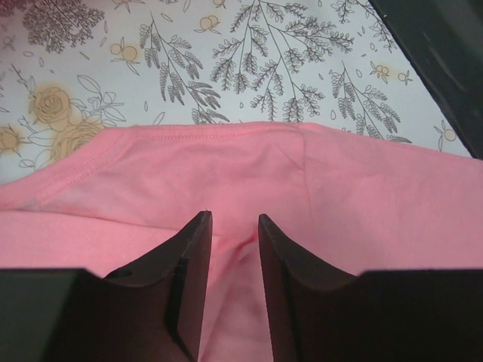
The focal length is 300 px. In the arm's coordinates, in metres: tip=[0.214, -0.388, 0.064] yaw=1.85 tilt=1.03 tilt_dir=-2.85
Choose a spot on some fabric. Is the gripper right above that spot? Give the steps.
Fabric: pixel (367, 203)
Going straight down, the gripper lands at: (235, 222)
Error right in the image ≈ 0.088 m
Error up in the image ≈ 0.013 m
Image right, in the arm's axes = (cos(yaw), sin(yaw)) = (cos(1.85), sin(1.85)) = (-0.276, 0.961)
Image up, in the arm's axes = (-sin(yaw), cos(yaw)) = (-0.961, -0.276)
Move = error right · image right + error up · image up = 0.088 · (-0.276, 0.961) + 0.013 · (-0.961, -0.276) = (-0.037, 0.081) m
Target = tip + move = (0.214, -0.388) + (-0.037, 0.081) = (0.177, -0.307) m
Distance to move = √((-0.037)² + 0.081²) = 0.089 m
Lined up (within 0.02 m)? 0.089 ≥ 0.02, so no
